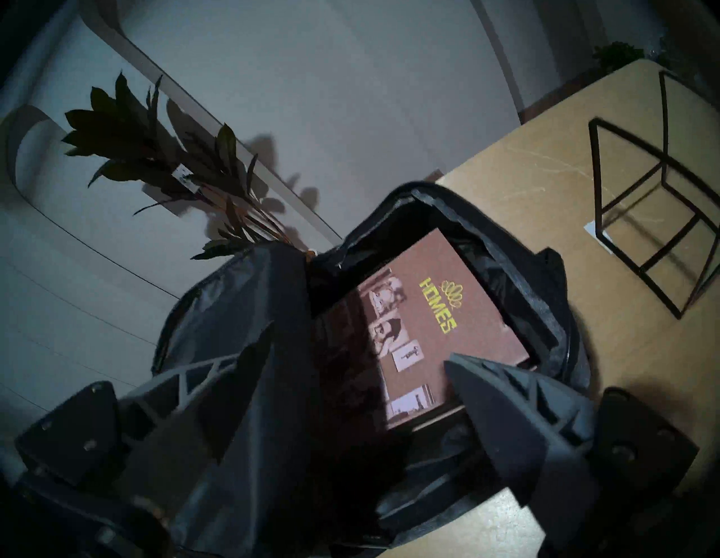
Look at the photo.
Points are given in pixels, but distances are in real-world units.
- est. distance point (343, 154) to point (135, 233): 143 centimeters.
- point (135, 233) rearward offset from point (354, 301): 126 centimeters.
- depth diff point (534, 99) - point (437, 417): 120 centimeters.
